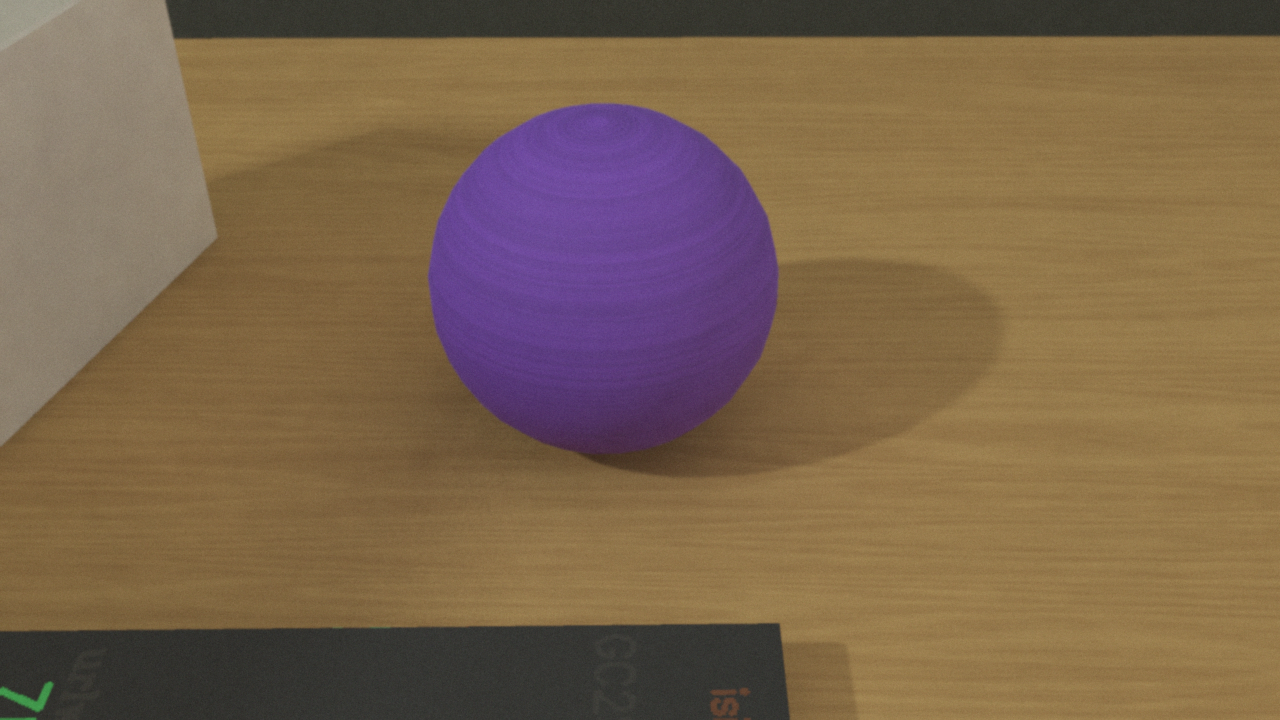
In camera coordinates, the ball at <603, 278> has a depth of 237 mm.
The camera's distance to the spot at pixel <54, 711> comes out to 215 mm.
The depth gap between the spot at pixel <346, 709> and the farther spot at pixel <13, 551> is 46 mm.
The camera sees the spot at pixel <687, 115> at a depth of 403 mm.
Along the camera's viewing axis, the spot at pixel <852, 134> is 391 mm out.
